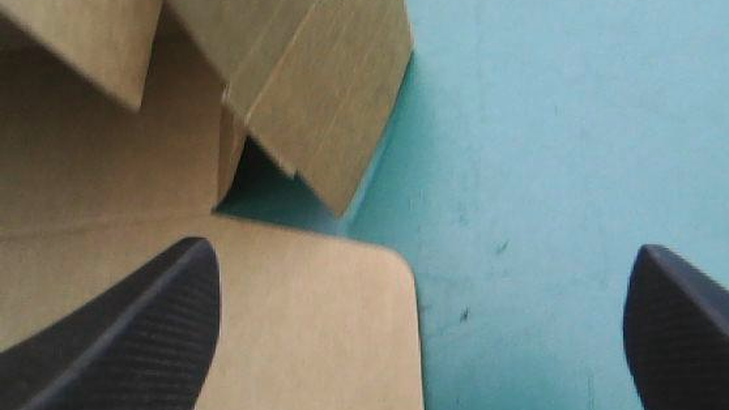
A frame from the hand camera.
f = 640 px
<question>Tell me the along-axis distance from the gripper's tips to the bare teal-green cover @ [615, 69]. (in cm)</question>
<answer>20.8 cm</answer>
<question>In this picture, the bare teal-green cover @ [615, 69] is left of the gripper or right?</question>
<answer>Right</answer>
